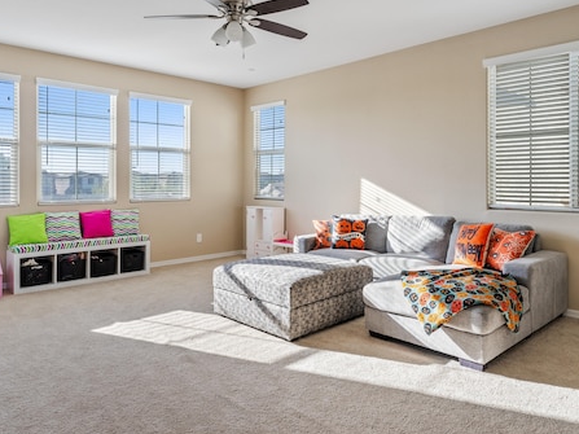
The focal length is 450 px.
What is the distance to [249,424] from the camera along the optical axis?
238 cm

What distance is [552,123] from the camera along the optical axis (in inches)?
162

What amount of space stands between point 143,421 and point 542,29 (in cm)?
464

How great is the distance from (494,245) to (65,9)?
4577 millimetres

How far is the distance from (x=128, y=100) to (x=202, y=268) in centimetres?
263

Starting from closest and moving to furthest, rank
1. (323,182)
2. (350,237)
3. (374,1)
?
(374,1), (350,237), (323,182)

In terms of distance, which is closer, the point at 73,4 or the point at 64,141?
the point at 73,4

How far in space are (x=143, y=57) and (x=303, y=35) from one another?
2.88 metres

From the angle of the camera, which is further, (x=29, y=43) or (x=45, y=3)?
(x=29, y=43)

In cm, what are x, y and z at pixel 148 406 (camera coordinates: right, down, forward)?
(-78, 105, 260)

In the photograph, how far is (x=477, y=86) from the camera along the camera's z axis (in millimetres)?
4595

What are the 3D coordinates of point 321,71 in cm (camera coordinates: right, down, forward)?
(48, -211, 637)

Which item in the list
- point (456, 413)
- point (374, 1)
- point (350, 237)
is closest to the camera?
point (456, 413)

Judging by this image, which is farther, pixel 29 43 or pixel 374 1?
pixel 29 43

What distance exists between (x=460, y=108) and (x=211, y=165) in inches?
164

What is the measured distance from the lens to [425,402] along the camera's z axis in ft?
8.32

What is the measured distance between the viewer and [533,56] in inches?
163

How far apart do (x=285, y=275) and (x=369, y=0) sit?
2549 mm

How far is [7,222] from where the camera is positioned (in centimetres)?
555

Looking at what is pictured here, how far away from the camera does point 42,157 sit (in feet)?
19.0

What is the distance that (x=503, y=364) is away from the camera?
3017mm

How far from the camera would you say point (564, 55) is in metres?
3.99

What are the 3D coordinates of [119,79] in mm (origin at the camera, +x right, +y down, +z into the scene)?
(-2366, -1931, 6346)
